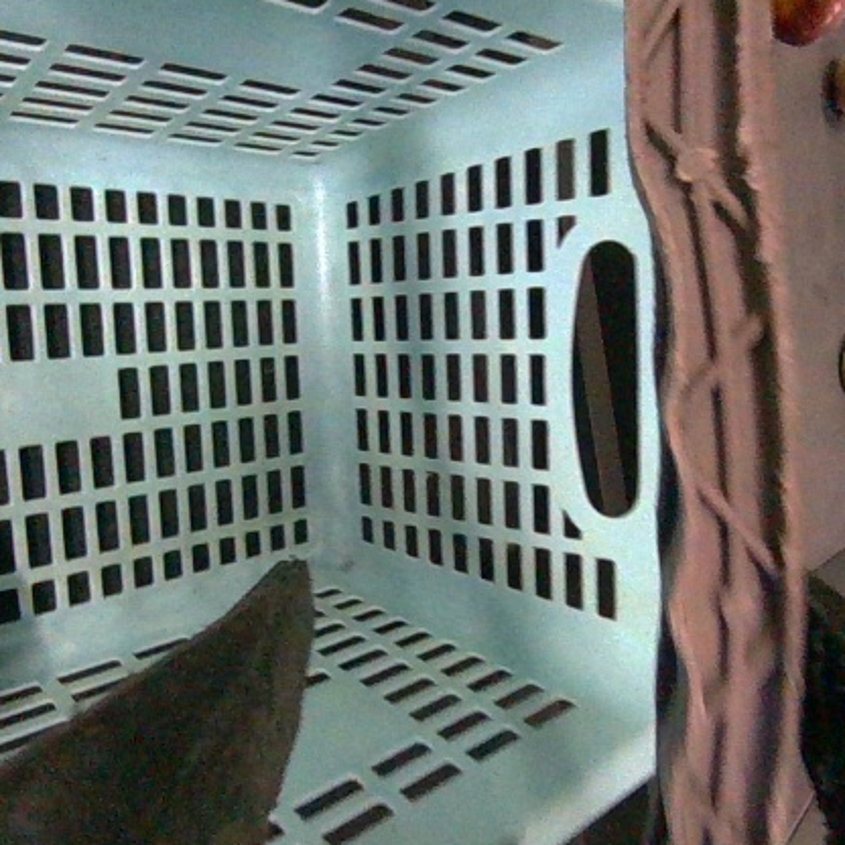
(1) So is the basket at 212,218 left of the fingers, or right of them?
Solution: left
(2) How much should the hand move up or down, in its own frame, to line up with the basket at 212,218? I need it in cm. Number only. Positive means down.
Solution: 3.6
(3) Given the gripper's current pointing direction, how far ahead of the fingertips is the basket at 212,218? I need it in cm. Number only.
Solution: 27.2
